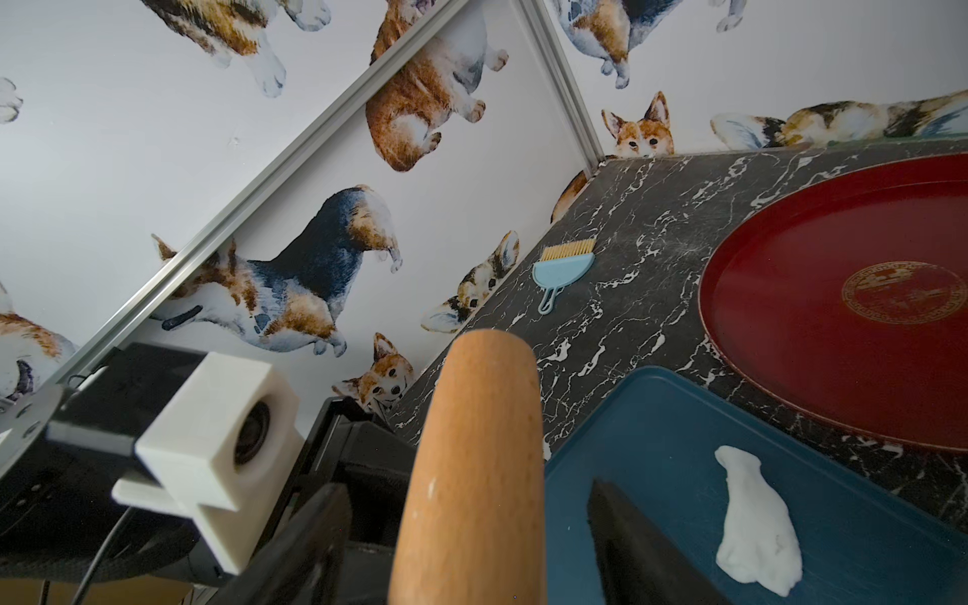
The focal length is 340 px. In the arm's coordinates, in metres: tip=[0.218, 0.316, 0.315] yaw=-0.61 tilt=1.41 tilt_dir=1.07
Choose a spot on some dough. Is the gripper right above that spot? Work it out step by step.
Dough: pixel (753, 525)
Where the gripper would land: below the image
Gap right in the image ~ 0.073 m
Gap up in the image ~ 0.070 m
Image right, in the arm's axes = (cos(yaw), sin(yaw)) = (cos(-0.61), sin(-0.61)) = (0.820, -0.573)
Image up, in the arm's axes = (-sin(yaw), cos(yaw)) = (0.573, 0.820)
Move = gap right * image right + gap up * image up = 0.073 * (0.820, -0.573) + 0.070 * (0.573, 0.820) = (0.100, 0.016) m
Target = tip + move = (0.218, 0.316) + (0.100, 0.016) = (0.318, 0.332) m
Distance to move = sqrt(0.100**2 + 0.016**2) = 0.101 m
Lined up (within 0.02 m)? 0.101 >= 0.02, so no
